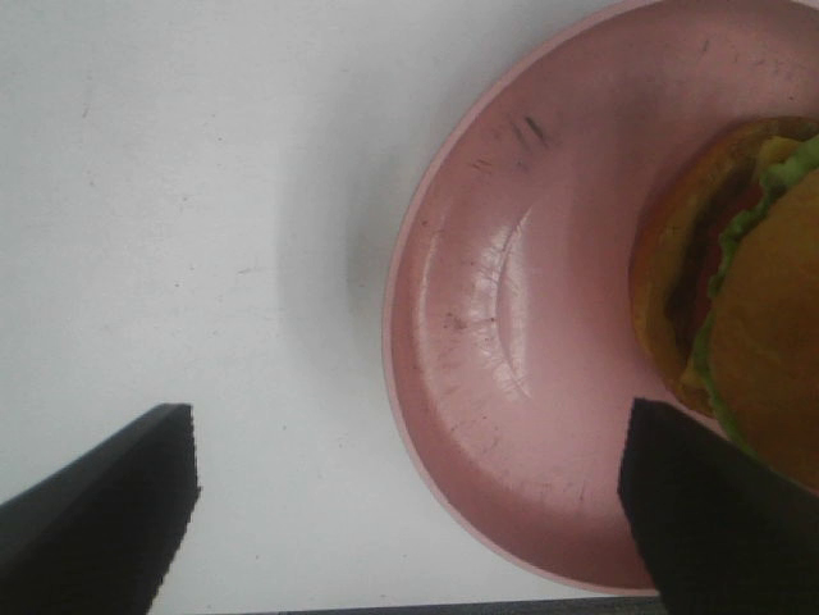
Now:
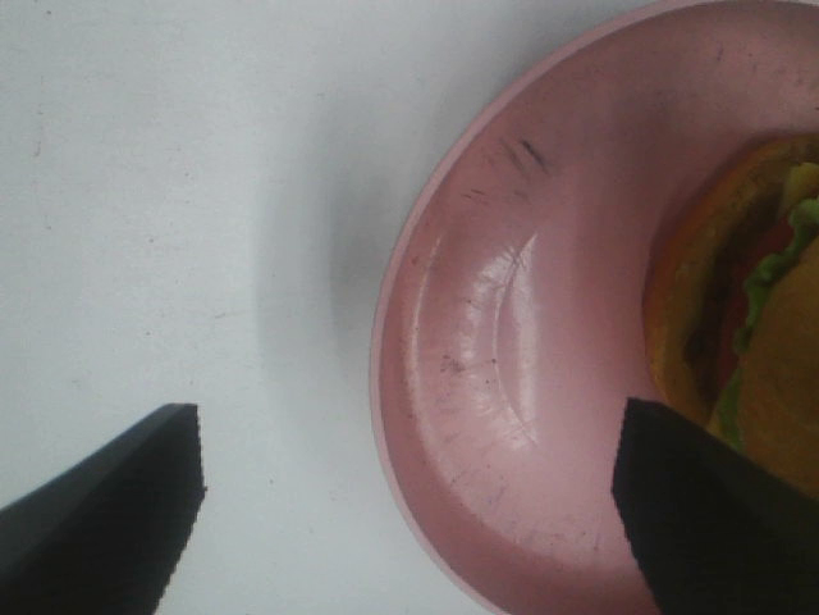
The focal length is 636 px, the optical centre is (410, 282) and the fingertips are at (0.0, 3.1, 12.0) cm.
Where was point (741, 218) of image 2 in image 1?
[719, 188]
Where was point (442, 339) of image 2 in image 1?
[446, 298]
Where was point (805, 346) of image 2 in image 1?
[769, 284]
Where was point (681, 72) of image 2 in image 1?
[670, 60]
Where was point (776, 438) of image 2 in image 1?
[742, 368]
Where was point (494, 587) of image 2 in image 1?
[491, 528]
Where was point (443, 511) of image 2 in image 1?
[445, 457]
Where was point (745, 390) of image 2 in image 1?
[716, 329]
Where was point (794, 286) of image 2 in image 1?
[761, 235]
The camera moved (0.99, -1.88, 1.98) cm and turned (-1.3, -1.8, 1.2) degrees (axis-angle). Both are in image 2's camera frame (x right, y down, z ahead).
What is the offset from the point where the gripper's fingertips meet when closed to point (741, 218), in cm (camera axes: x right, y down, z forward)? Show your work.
Match in image 1: (719, 188)
Lens distortion: small
Without the rotation = (719, 188) rotated by (1.3, 1.8, -1.2) degrees = (743, 165)
Disparity in y = 165 − 218 = -53 px
Pixels from centre = 165 − 282 = -117 px
Depth = (focal length × move down − pixels from centre × move ahead) / disparity = (636 × (-1.88) − (-117) × 1.98) / (-53) = (-1195.68 − (-231.66)) / (-53) = -964.02 / (-53) = 18.2 cm
Right of the camera = (x − centre x) × depth / focal length = (741 − 410) × 18.2 / 636 = 9.5 cm
Down from the camera = (y − centre y) × depth / focal length = (218 − 282) × 18.2 / 636 = -1.8 cm
From the fingertips = (right, down, depth) − fingertips = (9.5, -1.8, 18.2) − (0.0, 3.1, 12.0) = (9.5, -4.9, 6.2) cm
Between the fingers? no
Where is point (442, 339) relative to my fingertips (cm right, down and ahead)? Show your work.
Match in image 1: (446, 298)
Lens distortion: small
Without the rotation = (446, 298) rotated by (1.3, 1.8, -1.2) degrees = (466, 283)
Disparity in y = 283 − 339 = -56 px
Pixels from centre = 283 − 282 = 1 px
Depth = (focal length × move down − pixels from centre × move ahead) / disparity = (636 × (-1.88) − 1 × 1.98) / (-56) = (-1195.68 − 1.98) / (-56) = -1197.66 / (-56) = 21.4 cm
Right of the camera = (x − centre x) × depth / focal length = (442 − 410) × 21.4 / 636 = 1.1 cm
Down from the camera = (y − centre y) × depth / focal length = (339 − 282) × 21.4 / 636 = 1.9 cm
From the fingertips = (right, down, depth) − fingertips = (1.1, 1.9, 21.4) − (0.0, 3.1, 12.0) = (1.1, -1.2, 9.4) cm
Between the fingers? no
